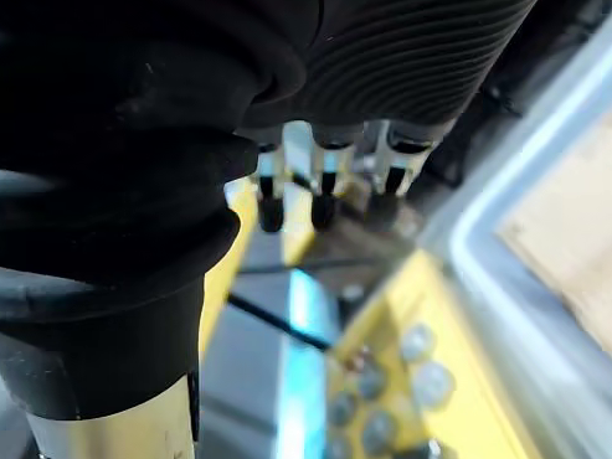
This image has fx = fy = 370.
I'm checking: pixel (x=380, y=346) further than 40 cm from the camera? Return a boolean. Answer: true
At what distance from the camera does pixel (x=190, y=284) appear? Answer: 6.7 cm
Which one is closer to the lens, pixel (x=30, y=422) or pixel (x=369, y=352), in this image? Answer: pixel (x=30, y=422)
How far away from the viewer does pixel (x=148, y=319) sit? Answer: 6.2 cm
